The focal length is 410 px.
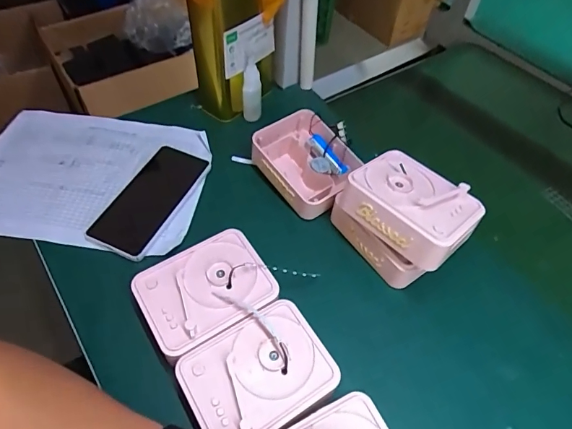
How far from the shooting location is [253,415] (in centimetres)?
33.9

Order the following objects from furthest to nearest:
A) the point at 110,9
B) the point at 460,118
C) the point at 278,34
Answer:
the point at 110,9, the point at 460,118, the point at 278,34

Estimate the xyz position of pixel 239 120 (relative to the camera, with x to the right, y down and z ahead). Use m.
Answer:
(-0.068, -0.138, 0.603)

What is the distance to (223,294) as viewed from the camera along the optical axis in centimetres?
40.9

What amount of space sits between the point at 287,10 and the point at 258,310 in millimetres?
415

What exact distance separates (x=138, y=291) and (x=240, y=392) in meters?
0.142

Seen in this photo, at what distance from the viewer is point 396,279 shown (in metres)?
0.459

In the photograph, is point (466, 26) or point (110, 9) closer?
point (466, 26)

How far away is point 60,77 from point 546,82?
1.232 m

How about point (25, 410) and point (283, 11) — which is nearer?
point (25, 410)

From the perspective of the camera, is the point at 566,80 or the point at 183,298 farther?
the point at 566,80

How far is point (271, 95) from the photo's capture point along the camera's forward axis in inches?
25.57

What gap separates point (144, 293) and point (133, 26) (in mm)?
1174

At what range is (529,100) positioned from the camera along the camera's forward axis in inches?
36.08

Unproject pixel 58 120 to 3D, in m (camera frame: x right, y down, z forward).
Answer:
(-0.320, -0.132, 0.579)

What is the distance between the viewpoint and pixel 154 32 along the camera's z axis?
52.02 inches

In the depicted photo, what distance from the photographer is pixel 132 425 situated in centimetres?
31.5

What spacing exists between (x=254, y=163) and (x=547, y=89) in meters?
0.726

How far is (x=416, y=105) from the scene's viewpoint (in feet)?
3.026

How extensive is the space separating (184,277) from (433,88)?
2.425 ft

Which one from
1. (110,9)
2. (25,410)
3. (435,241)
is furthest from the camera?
(110,9)

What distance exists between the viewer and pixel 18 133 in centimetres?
56.4

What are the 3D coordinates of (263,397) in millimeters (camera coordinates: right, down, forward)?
(-20, 158, 355)
